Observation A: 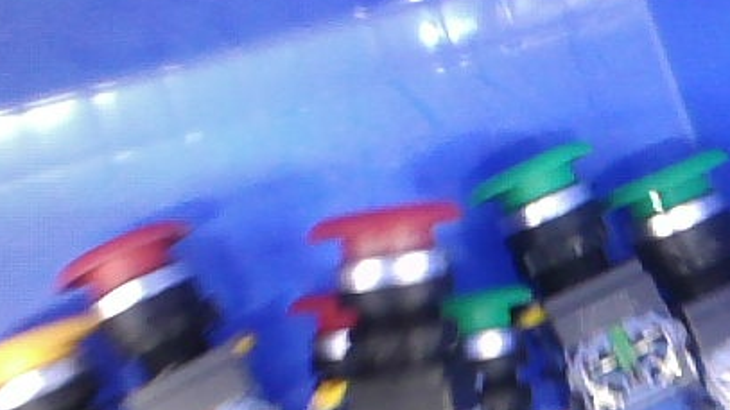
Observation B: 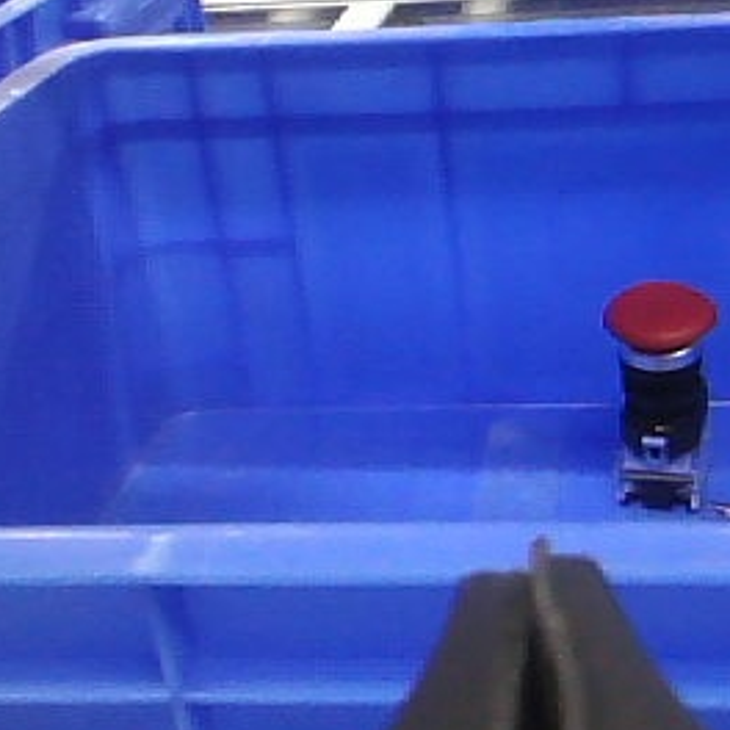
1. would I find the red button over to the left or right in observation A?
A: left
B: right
A: left
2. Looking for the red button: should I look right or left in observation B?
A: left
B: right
B: right
